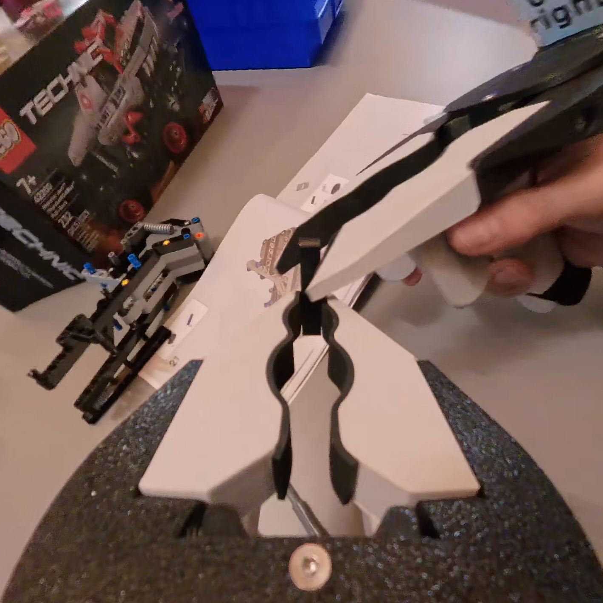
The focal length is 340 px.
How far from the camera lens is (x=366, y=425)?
74mm

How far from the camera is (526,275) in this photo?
0.517ft

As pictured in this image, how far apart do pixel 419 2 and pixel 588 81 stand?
516mm

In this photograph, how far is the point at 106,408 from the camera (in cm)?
25.1

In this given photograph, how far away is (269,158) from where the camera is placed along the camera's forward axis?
379mm

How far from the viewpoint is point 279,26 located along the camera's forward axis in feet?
1.409

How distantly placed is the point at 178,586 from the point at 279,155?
0.383 meters

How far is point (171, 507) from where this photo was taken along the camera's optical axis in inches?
2.32

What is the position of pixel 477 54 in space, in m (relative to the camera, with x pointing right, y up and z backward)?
(0.204, 0.278, -0.415)

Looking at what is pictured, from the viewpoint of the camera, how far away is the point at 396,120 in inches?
14.68

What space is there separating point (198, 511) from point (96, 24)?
36.5cm

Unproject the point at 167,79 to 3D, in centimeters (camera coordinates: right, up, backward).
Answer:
(-12.8, 21.1, -36.1)

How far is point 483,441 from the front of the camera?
6.9cm

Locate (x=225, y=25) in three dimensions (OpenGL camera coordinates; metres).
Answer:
(-0.088, 0.323, -0.448)

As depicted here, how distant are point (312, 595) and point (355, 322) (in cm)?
7.8

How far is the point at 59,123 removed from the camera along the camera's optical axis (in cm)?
27.5

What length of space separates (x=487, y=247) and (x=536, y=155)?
0.032 m
